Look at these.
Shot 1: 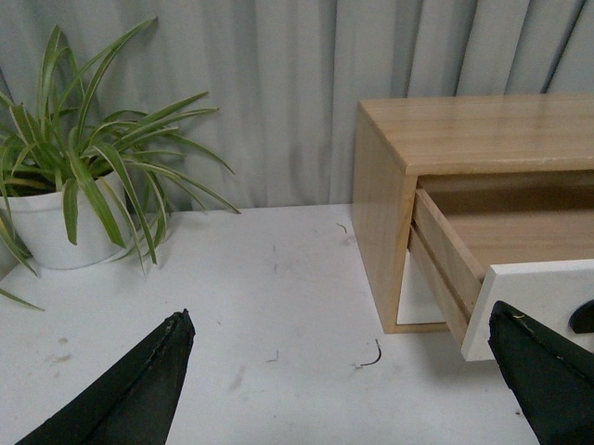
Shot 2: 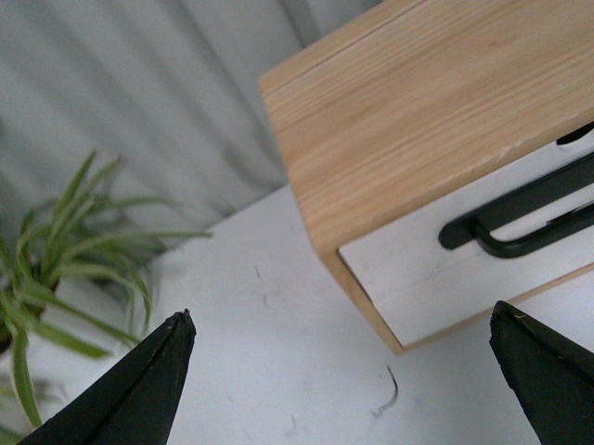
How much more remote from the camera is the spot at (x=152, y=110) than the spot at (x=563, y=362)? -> 14.8 inches
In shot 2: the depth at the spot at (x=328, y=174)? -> 10.1 inches
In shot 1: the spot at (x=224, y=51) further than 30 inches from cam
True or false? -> false
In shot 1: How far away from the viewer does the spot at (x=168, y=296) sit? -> 19.1 inches
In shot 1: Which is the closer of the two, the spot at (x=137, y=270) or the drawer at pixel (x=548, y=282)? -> the drawer at pixel (x=548, y=282)
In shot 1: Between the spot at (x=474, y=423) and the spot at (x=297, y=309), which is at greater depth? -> the spot at (x=297, y=309)
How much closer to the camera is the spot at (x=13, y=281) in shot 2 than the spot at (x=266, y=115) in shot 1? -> 4.9 inches
